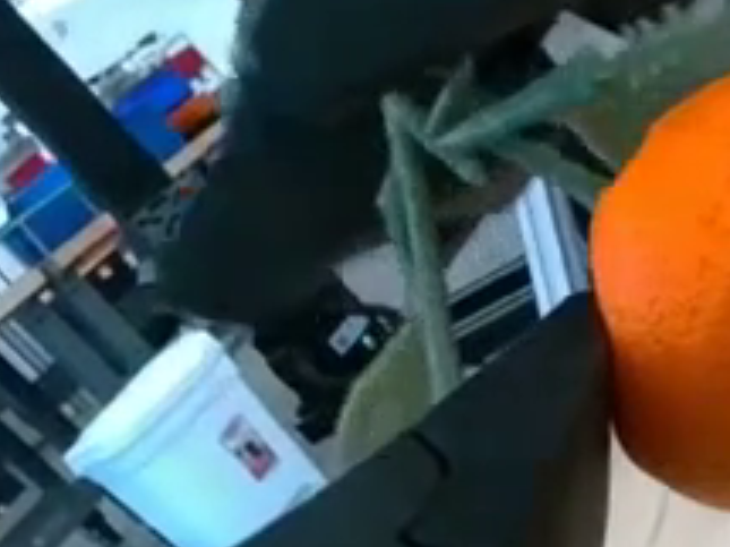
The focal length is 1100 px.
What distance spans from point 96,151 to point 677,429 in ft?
2.059

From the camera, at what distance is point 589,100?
0.122 metres

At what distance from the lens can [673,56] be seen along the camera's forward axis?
0.388 ft

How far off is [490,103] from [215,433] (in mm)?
2662

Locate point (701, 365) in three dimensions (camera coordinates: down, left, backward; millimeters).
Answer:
(8, -28, -91)

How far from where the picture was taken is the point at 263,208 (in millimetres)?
144

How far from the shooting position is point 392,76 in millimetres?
116

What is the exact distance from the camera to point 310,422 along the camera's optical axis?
0.725 meters

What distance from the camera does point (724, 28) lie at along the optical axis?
0.118 metres

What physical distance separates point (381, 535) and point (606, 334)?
0.037m

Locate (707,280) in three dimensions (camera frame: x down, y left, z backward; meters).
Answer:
(0.001, -0.028, -0.089)

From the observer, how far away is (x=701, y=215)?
9.0 cm

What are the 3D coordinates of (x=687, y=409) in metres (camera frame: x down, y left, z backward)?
(0.012, -0.027, -0.093)

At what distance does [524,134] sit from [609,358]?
0.041m

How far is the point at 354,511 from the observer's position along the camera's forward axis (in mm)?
68

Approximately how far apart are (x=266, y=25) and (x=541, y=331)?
0.140 feet

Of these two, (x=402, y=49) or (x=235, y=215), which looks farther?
(x=235, y=215)

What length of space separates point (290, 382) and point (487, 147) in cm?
59.0

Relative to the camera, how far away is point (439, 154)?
0.449ft
